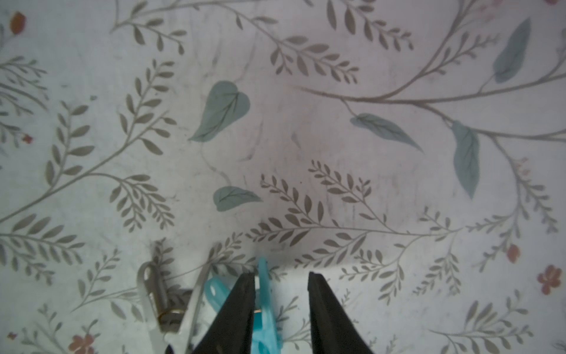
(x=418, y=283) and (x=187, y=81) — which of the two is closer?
(x=187, y=81)

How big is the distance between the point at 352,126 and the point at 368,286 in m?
0.082

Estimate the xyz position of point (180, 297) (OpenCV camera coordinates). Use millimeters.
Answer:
(-52, 60, 102)

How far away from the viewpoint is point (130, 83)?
0.292ft

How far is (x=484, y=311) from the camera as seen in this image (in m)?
0.117

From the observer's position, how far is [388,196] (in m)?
0.104

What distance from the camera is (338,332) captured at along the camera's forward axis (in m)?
0.062

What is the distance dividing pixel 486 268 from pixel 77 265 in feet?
0.721

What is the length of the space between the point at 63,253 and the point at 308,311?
0.414ft

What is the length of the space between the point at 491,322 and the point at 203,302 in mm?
169

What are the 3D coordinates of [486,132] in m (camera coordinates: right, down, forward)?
(0.109, -0.020, 0.104)

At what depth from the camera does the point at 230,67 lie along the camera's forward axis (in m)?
0.091

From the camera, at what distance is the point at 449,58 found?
9.8cm

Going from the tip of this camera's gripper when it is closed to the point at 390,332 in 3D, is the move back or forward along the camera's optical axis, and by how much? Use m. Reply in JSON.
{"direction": "forward", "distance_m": 0.019}

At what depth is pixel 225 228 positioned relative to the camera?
10.0 centimetres

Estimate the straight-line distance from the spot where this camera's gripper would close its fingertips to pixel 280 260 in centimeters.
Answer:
1.2

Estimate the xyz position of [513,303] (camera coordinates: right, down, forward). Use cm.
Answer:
(14.0, 7.3, 11.8)

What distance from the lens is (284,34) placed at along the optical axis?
91mm

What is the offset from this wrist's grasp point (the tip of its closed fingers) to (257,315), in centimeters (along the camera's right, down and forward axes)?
(-1.2, 1.4, 0.1)

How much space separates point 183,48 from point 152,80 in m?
0.020

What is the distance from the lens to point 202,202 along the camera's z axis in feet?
0.320

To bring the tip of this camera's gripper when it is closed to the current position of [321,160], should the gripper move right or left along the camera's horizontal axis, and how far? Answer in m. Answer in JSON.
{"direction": "right", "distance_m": 0.020}

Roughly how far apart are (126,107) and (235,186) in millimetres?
59
